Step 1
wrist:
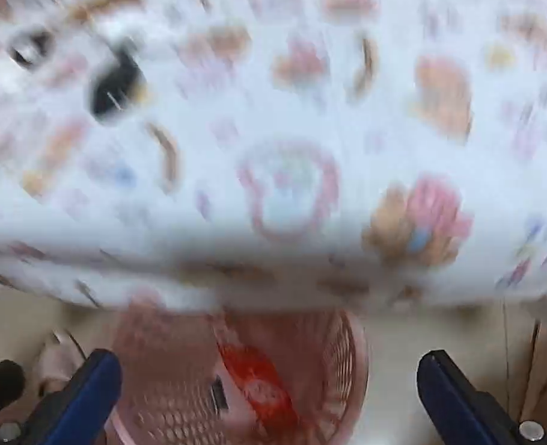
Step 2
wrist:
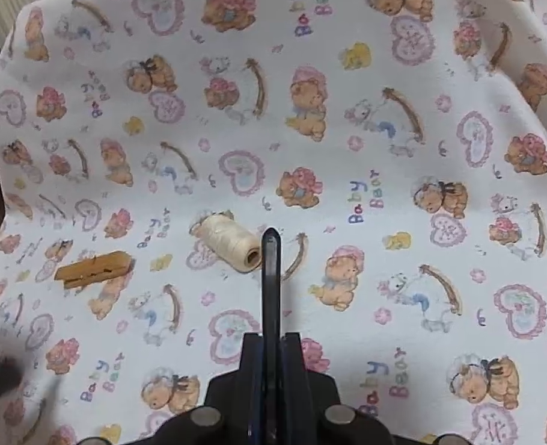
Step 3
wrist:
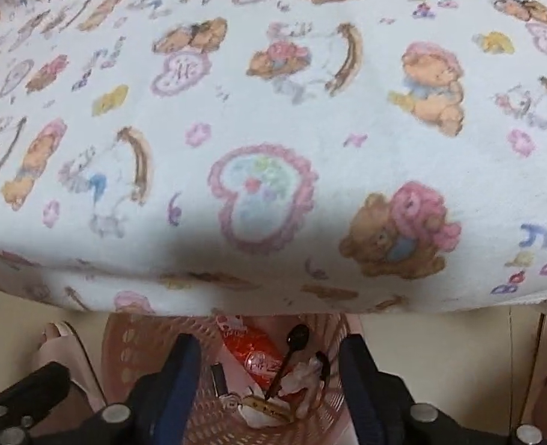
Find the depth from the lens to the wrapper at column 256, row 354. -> Depth: 48 cm.
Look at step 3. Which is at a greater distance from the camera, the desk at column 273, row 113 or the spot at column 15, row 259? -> The spot at column 15, row 259 is more distant.
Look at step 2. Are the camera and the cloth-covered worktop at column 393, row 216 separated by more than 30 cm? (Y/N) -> N
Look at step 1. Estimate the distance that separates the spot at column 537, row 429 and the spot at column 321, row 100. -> 13 cm
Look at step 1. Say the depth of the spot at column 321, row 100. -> Its depth is about 13 cm.
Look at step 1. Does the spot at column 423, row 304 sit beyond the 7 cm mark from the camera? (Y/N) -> Y
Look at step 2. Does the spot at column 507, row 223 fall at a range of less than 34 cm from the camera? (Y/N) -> Y
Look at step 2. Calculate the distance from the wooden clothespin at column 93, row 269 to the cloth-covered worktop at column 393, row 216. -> They're about 22 cm apart.
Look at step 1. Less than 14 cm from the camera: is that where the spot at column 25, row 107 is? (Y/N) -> N
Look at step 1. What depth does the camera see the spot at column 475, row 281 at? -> About 11 cm.
